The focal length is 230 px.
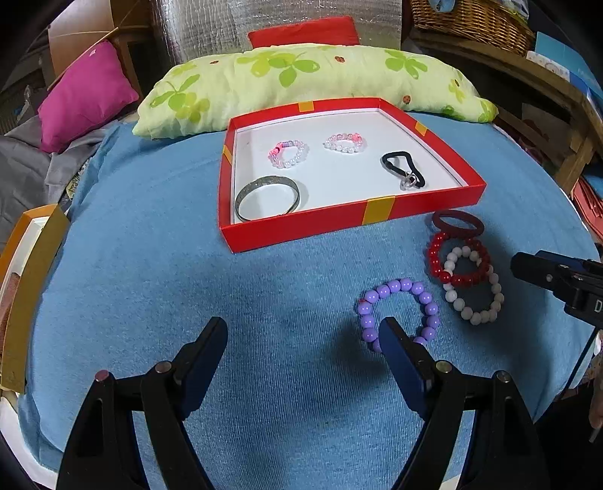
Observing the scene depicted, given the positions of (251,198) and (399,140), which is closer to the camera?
(251,198)

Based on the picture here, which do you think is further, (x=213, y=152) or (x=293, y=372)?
(x=213, y=152)

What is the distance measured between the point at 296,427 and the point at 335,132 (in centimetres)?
33.3

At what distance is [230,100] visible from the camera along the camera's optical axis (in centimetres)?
31.3

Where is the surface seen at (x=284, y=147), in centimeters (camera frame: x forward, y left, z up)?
(27.5, 2.2, 14.4)

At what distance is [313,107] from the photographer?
1.070 ft

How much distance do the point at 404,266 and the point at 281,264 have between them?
9.6cm

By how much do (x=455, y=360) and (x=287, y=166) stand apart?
24.5 cm

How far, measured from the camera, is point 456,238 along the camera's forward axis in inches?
6.86

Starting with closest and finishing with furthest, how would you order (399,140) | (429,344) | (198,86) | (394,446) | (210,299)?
(394,446) → (429,344) → (210,299) → (399,140) → (198,86)

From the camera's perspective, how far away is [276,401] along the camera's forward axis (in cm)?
12.4

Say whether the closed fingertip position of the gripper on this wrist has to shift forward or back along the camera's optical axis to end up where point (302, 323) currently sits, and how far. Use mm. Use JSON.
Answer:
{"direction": "forward", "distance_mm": 20}

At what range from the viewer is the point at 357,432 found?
0.361 feet

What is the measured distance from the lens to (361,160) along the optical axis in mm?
244

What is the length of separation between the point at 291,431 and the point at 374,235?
15.9 centimetres

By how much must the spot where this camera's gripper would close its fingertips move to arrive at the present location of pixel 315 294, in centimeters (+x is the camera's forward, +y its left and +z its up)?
(3.0, -1.0, 0.9)

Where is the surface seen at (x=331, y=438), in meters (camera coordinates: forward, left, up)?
(0.110, -0.019, -0.111)

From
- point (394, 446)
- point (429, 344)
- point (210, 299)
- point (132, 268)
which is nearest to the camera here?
point (394, 446)

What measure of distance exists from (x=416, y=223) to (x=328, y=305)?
4.35 inches

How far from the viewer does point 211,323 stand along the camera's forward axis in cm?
10.1

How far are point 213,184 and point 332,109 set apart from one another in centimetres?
24.2

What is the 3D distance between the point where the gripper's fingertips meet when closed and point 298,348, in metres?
0.026

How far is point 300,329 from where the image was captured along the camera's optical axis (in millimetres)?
149

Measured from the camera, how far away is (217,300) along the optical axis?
6.49 inches

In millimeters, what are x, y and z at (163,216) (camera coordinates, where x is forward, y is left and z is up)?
(230, 159, 48)

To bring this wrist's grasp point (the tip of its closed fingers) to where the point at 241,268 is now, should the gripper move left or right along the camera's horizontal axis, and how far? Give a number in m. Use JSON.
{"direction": "left", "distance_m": 0.047}

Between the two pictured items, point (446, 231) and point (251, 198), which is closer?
point (446, 231)
